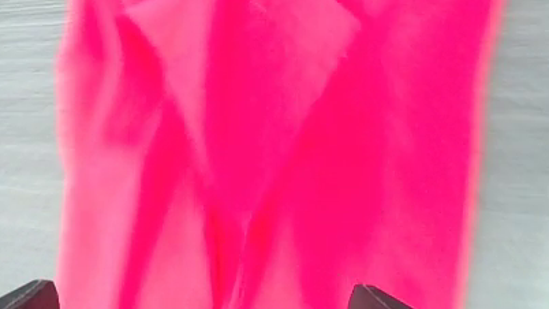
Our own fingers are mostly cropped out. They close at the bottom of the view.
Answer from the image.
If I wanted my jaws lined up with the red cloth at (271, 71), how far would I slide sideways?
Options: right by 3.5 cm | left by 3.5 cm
right by 3.5 cm
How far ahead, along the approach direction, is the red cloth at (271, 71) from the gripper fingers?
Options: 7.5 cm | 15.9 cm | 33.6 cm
15.9 cm
